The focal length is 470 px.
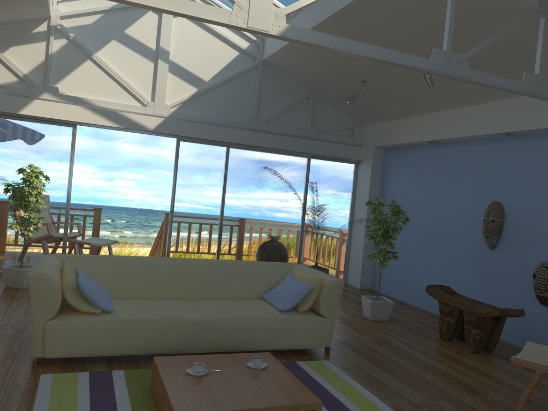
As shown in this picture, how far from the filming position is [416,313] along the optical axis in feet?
19.6

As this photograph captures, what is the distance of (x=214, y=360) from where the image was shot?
306 centimetres

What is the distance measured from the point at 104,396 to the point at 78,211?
1023 cm

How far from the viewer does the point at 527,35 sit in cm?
396

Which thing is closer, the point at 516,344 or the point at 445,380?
the point at 445,380

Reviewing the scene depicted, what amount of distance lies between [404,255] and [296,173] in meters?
1.98

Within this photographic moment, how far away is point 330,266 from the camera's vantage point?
24.9 feet

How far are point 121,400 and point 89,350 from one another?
1.99ft

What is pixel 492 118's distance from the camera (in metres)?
5.17

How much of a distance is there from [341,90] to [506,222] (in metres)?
2.84

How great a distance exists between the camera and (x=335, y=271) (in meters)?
7.63

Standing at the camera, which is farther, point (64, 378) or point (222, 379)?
point (64, 378)

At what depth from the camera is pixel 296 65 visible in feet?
21.5

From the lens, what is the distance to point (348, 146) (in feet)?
24.5

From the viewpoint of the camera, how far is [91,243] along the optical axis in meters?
6.54

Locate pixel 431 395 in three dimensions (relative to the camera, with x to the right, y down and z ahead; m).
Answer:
(1.12, 1.35, 3.37)

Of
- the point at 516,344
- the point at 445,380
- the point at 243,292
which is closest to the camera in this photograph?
the point at 445,380

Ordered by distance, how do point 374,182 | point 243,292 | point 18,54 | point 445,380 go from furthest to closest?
1. point 374,182
2. point 18,54
3. point 243,292
4. point 445,380

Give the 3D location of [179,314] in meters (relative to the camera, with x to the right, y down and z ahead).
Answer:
(-0.71, 0.82, 3.57)

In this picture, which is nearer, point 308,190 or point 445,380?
point 445,380

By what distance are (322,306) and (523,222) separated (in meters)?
2.48

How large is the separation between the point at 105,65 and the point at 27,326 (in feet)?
11.6

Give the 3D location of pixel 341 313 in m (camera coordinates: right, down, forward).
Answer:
(0.80, 1.27, 5.60)
